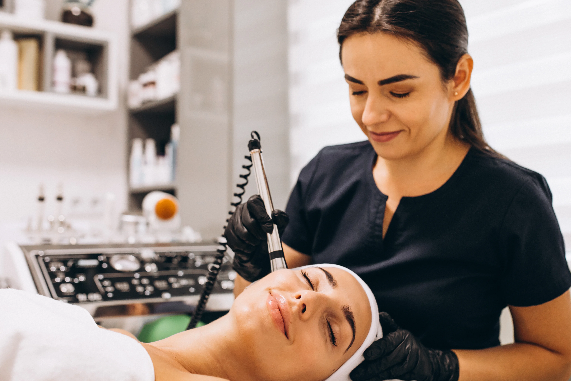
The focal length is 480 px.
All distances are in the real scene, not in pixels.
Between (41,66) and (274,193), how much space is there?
4.37 ft

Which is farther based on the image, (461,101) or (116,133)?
(116,133)

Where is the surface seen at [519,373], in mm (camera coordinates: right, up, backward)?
(501, -392, -1011)

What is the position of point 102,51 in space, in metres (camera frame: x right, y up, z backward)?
(-0.98, 0.74, -2.59)

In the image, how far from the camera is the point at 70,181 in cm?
268

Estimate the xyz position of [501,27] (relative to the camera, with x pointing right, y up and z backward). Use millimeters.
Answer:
(714, 536, -1582)

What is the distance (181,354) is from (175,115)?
2.26 meters

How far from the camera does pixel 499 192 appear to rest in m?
1.05

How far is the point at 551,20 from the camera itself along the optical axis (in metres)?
1.46

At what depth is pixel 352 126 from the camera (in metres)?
2.03

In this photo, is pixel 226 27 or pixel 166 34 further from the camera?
pixel 166 34

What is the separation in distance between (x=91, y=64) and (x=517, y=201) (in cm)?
239

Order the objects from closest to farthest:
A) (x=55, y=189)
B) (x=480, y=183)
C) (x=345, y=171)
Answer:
1. (x=480, y=183)
2. (x=345, y=171)
3. (x=55, y=189)

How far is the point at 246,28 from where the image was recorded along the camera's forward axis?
2276 mm

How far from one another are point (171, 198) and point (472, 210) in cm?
139

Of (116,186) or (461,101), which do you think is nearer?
(461,101)

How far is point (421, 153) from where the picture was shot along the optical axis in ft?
3.82

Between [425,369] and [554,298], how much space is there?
33 centimetres

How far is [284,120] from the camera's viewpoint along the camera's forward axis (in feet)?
7.68

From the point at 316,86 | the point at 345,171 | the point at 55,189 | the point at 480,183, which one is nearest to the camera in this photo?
the point at 480,183

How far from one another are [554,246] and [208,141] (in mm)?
1652

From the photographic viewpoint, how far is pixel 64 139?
8.73ft

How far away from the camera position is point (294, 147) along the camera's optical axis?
2.30 meters
